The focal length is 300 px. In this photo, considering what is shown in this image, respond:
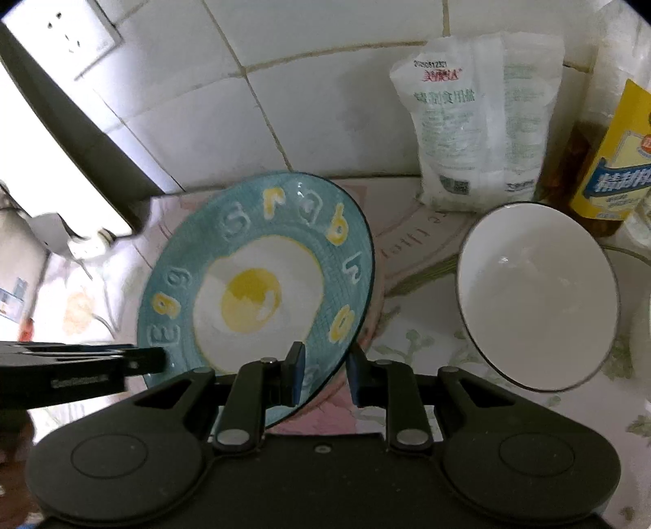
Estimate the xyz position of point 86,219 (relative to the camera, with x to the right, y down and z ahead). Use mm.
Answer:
(-317, -80, 311)

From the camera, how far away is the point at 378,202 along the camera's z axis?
25.5 centimetres

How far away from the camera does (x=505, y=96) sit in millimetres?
137

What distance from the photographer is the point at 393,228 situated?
24.2 centimetres

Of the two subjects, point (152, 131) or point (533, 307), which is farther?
point (152, 131)

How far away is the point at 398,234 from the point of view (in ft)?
0.78

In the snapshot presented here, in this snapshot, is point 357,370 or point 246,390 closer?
point 246,390

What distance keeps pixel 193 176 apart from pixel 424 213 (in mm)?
250

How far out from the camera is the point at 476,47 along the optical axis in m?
0.12

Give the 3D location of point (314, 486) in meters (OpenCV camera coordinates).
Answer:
(-0.001, 0.037, 0.044)

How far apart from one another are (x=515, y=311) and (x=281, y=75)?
0.23m

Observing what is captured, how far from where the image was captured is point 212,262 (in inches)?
9.68

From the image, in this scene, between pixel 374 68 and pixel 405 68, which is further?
pixel 374 68

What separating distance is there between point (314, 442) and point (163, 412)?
0.122ft

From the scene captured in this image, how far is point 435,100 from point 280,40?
111 mm

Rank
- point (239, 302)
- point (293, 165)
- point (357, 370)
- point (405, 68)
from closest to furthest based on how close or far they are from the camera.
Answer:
1. point (357, 370)
2. point (405, 68)
3. point (239, 302)
4. point (293, 165)

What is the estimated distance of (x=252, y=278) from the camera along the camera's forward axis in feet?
0.76

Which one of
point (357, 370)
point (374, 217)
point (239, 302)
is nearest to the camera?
point (357, 370)

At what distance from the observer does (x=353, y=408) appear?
0.650 ft

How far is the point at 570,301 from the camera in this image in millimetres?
153

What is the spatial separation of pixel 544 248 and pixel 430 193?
0.325 feet

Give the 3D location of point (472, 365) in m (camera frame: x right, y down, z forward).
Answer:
(0.105, 0.060, 0.187)

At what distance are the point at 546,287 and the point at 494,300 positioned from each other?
0.04 metres
